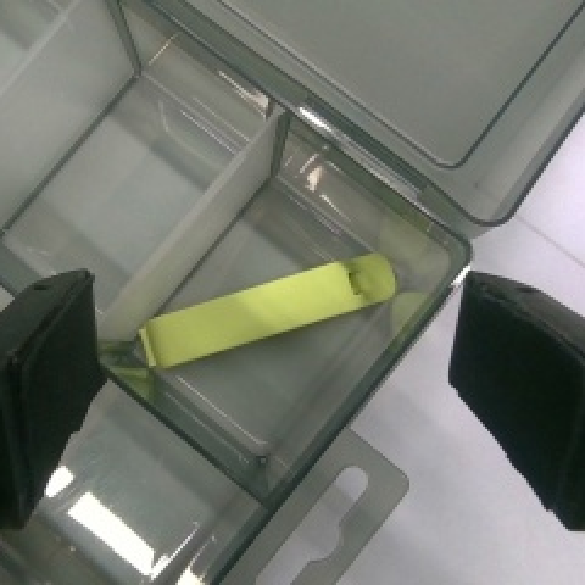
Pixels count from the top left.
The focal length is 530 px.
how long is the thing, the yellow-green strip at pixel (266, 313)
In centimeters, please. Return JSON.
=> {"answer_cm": 6.7}
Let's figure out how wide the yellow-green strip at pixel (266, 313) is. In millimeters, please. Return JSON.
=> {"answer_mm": 13}
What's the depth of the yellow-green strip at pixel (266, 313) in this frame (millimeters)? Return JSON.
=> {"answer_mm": 131}
